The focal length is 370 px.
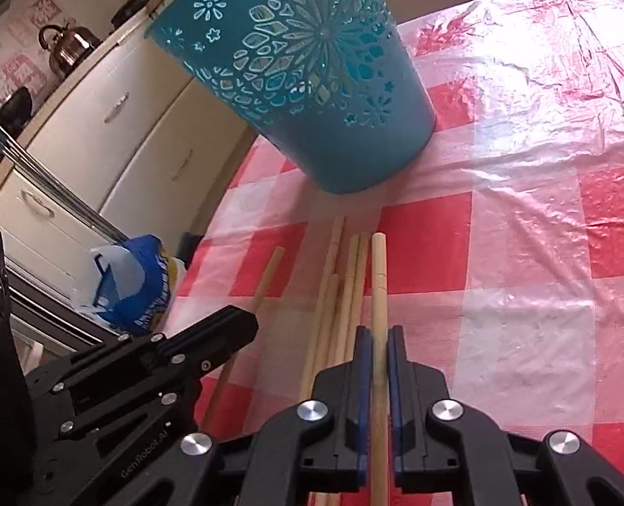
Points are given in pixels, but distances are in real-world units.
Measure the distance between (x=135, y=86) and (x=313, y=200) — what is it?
1.232 metres

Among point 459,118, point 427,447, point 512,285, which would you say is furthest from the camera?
point 459,118

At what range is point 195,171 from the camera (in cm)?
133.3

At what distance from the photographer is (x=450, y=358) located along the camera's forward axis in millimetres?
138

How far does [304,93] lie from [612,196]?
153mm

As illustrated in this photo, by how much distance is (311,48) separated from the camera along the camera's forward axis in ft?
0.503

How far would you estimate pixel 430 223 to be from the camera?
7.17 inches

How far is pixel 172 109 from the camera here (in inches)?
49.32

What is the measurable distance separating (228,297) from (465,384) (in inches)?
6.88

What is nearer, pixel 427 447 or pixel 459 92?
pixel 427 447

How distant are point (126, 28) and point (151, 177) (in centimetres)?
59.1

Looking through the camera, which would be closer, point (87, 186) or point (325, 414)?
point (325, 414)

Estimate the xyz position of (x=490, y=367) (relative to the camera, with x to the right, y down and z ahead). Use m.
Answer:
(0.066, 0.044, 0.124)

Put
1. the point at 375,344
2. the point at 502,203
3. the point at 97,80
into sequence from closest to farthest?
the point at 375,344 → the point at 502,203 → the point at 97,80

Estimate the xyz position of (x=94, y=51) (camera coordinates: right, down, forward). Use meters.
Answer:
(-0.796, -0.679, 0.995)

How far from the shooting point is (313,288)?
21.0cm

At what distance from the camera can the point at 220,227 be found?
1.055ft

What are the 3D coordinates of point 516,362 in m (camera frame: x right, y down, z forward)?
(0.074, 0.042, 0.119)

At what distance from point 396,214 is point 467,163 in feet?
0.160

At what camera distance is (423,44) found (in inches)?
11.43

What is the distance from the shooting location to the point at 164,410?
12.1 centimetres

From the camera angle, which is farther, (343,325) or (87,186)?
(87,186)

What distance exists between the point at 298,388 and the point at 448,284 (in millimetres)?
90
